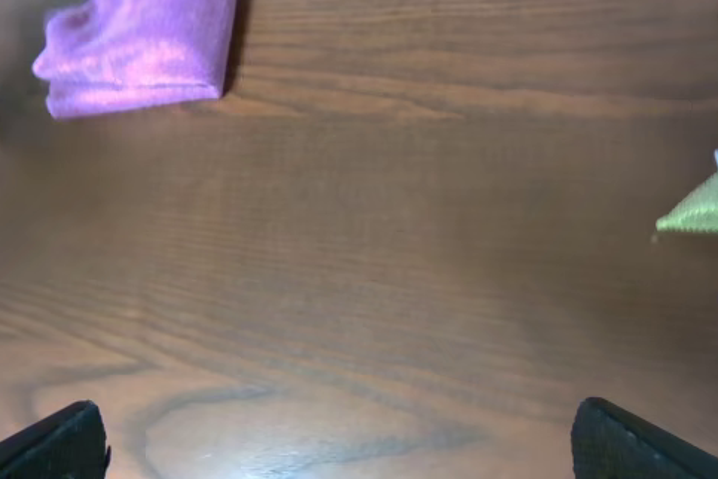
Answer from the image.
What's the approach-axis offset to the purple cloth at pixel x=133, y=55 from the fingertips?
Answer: About 29.6 cm.
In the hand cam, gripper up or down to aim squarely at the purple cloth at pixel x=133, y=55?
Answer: In the picture, up.
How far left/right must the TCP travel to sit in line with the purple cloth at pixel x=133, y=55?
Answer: My estimate is 14.3 cm left.
